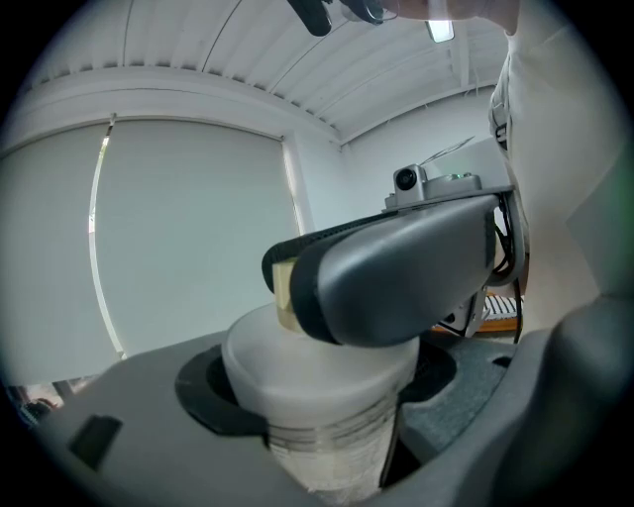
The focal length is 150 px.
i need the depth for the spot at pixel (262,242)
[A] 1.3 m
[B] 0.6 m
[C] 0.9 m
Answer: [A]
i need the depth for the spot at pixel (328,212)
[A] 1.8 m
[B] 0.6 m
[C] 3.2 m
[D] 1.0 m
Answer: [A]
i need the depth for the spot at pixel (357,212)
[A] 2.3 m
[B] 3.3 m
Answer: [A]
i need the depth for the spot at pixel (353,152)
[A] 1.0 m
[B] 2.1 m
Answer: [B]
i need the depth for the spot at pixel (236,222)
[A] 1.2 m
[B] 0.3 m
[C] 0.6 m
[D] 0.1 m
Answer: [A]
